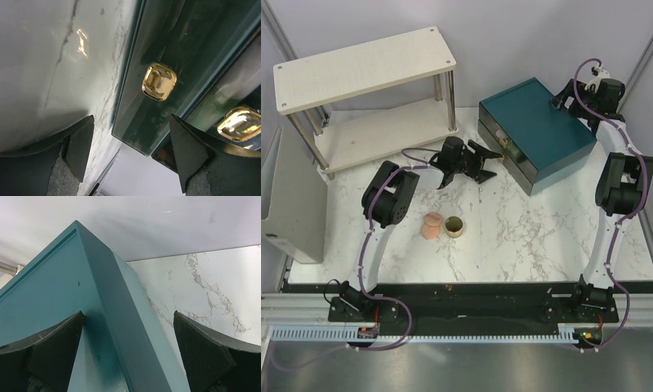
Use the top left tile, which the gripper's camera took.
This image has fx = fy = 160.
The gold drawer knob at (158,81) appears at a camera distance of 15.0 cm.
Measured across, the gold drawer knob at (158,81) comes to 2.9 cm.
